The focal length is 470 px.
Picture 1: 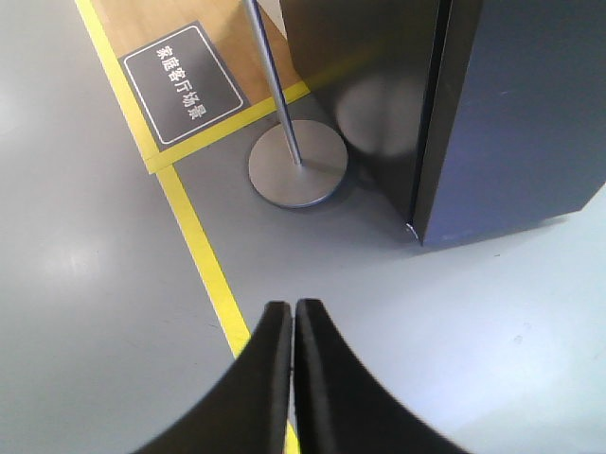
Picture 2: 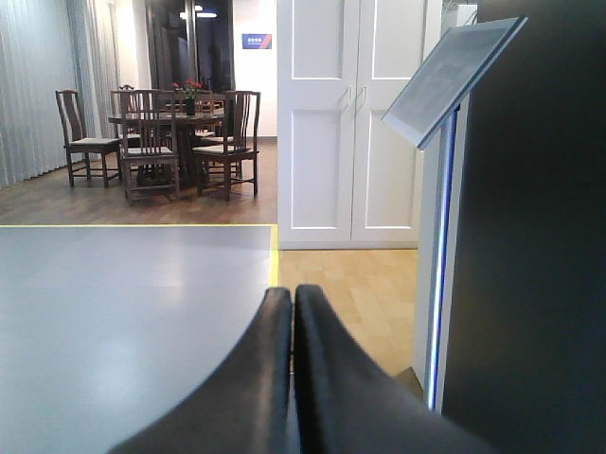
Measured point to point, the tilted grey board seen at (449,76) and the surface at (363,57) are 80.7 inches apart.
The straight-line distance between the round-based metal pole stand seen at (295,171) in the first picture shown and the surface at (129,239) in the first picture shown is 19.1 inches.
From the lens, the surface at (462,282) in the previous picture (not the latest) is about 41.5 inches away.
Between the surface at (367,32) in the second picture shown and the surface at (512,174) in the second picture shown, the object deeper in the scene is the surface at (367,32) in the second picture shown.
